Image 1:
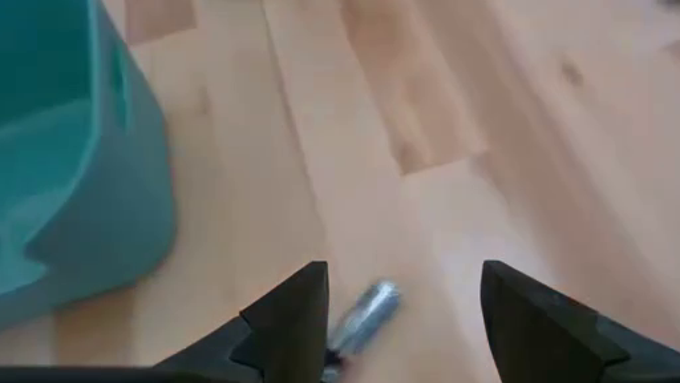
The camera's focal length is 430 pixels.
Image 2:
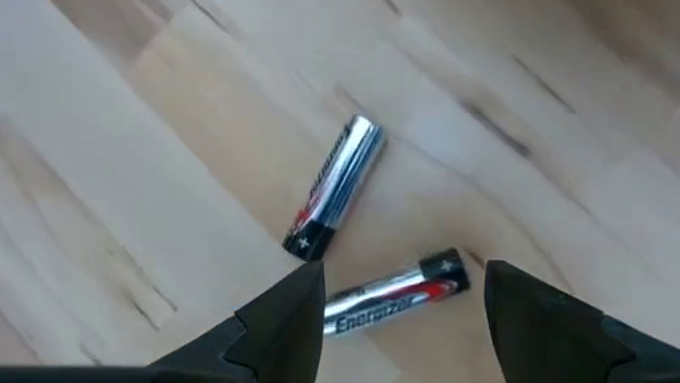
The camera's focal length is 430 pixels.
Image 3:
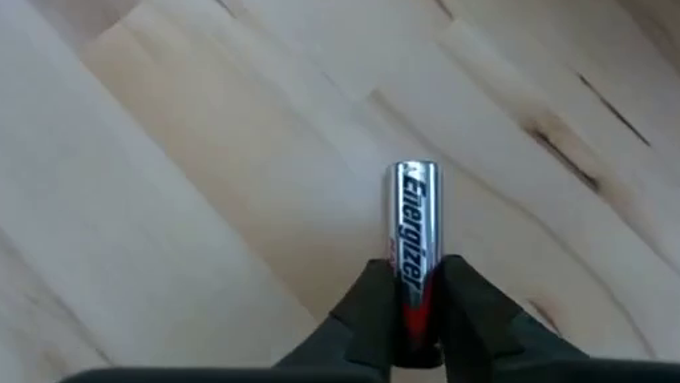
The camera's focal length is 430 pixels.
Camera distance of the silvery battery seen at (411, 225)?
0.095 m

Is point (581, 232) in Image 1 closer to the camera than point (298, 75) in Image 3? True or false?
False

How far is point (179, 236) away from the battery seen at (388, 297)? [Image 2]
0.079 m

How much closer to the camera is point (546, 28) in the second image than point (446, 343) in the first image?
0.029 m

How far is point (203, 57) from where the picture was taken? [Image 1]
0.267 m

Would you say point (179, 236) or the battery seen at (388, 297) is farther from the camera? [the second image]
Point (179, 236)

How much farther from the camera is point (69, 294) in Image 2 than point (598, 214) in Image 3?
0.055 m

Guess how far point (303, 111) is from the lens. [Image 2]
0.152 m

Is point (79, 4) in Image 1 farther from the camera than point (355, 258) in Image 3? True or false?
True

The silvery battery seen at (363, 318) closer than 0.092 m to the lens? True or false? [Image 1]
False

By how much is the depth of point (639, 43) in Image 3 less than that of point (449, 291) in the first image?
0.059 m

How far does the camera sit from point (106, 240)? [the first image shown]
0.164 m

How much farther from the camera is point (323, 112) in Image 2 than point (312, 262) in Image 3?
0.040 m

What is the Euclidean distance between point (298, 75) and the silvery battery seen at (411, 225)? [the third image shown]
0.053 m

